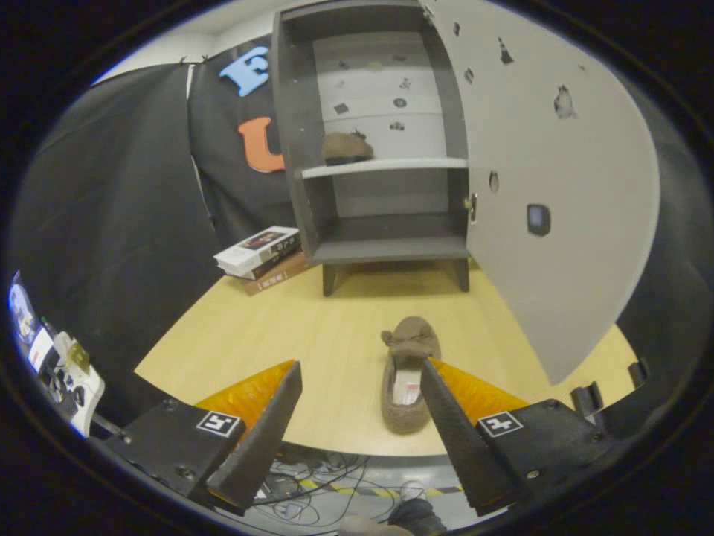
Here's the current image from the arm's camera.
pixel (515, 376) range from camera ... 29.2 cm
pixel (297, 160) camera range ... 44.3 cm
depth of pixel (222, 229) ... 101.2 cm
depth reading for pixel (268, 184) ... 88.2 cm
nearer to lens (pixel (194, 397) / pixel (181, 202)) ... pixel (194, 397)
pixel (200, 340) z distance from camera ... 46.5 cm
